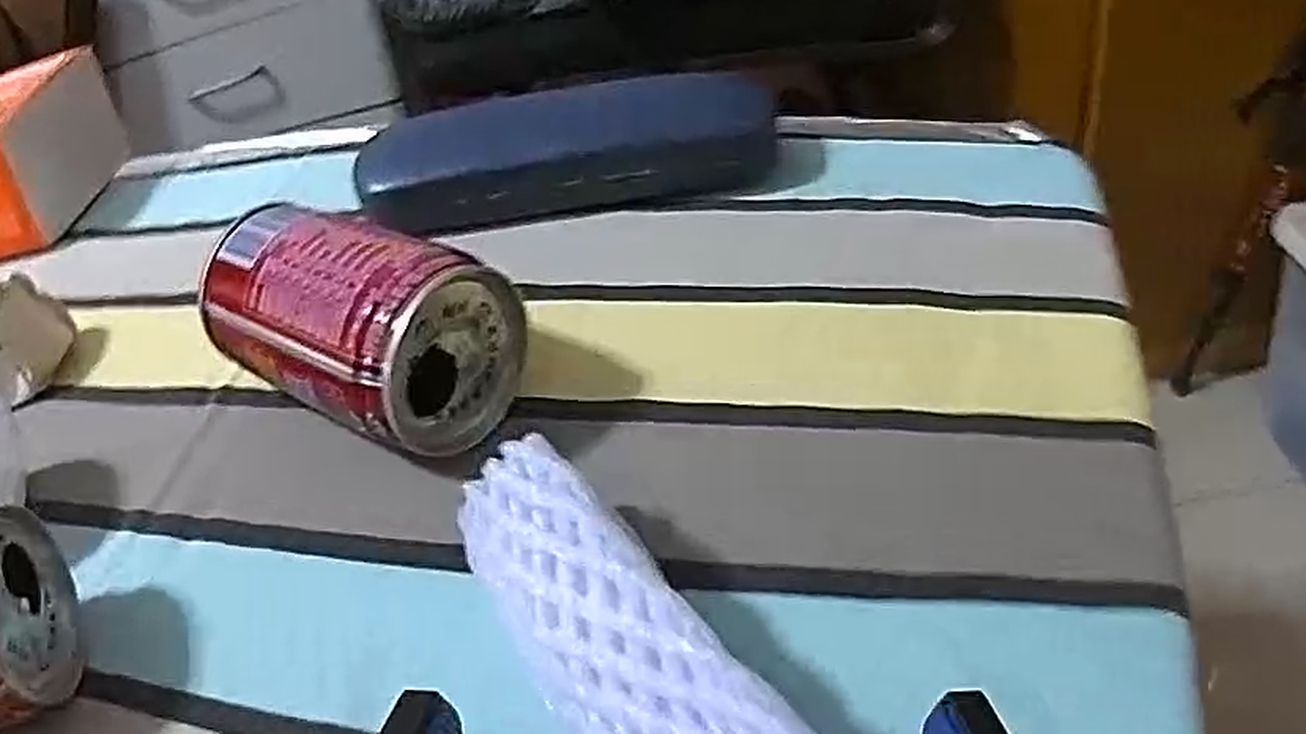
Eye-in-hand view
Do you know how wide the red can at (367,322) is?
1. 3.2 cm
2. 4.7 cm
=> 2
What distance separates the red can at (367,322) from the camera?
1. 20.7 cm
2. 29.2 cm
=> 1
